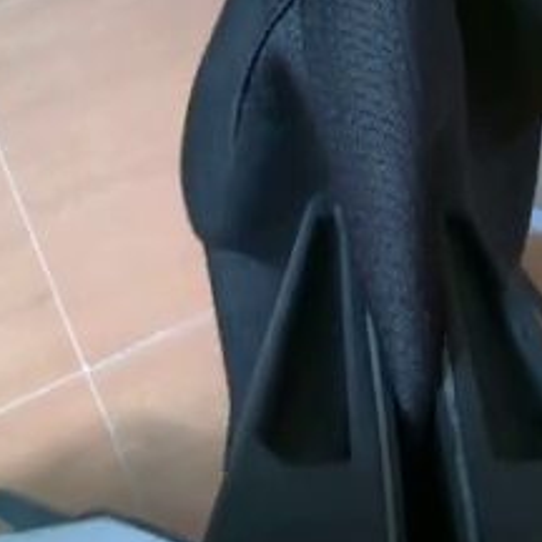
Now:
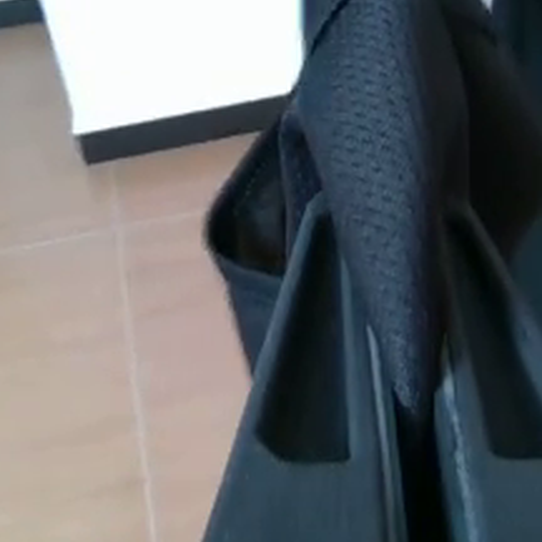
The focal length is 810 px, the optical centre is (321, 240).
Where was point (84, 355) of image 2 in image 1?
out of view
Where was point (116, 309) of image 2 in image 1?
out of view
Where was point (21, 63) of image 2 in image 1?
out of view
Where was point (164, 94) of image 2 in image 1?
out of view
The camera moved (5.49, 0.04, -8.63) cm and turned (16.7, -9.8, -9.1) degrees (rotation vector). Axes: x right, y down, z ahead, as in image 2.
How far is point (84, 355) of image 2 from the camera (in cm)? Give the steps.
In image 1: out of view, so can't triangulate
Estimated depth ≈ 150.5 cm
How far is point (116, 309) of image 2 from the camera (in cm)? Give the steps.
In image 1: out of view, so can't triangulate
Estimated depth ≈ 158.9 cm
